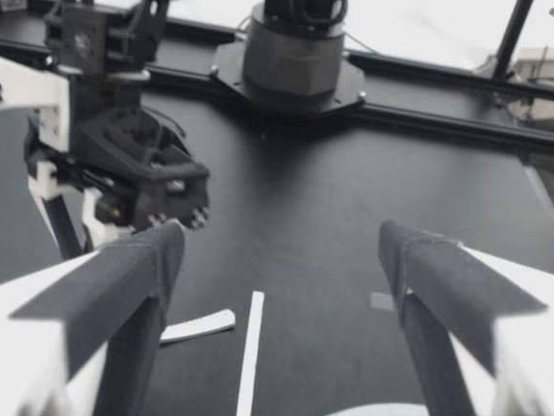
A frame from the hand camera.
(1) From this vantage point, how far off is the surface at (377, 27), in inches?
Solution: 36.6
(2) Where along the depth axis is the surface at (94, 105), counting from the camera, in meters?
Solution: 0.320
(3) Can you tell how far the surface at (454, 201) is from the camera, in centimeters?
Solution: 59.0
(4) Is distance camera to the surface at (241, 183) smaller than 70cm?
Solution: Yep.
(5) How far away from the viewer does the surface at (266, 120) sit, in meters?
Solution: 0.665
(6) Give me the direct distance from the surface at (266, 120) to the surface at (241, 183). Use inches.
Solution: 5.0
